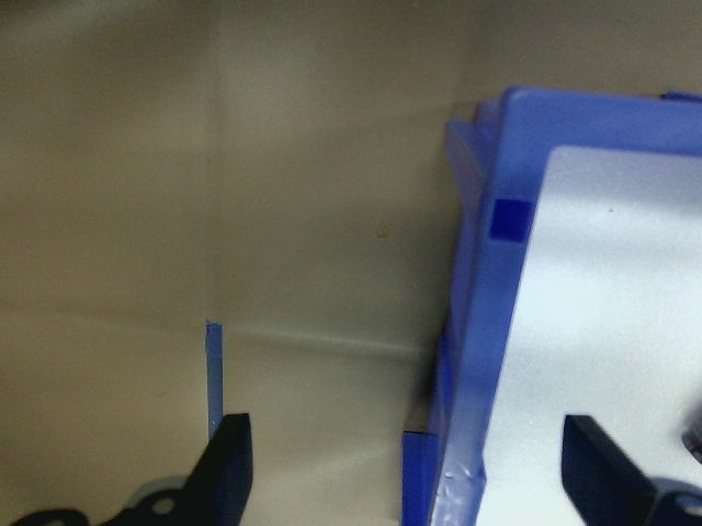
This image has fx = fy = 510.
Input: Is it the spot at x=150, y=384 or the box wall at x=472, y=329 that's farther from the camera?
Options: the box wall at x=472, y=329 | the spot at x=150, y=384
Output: the spot at x=150, y=384
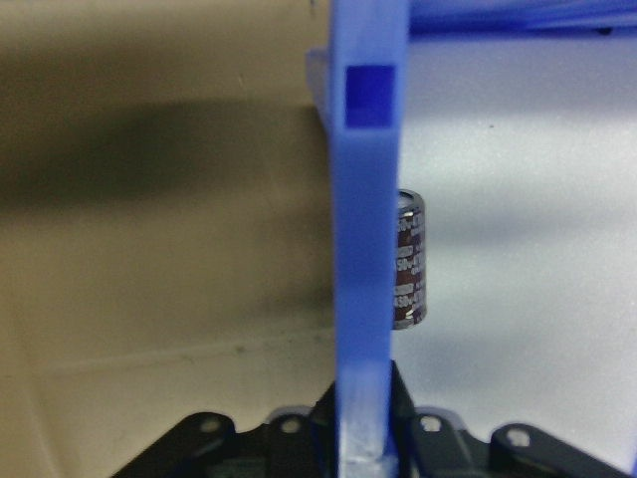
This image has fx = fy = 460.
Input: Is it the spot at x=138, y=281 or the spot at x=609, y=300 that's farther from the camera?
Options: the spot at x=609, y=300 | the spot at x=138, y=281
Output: the spot at x=609, y=300
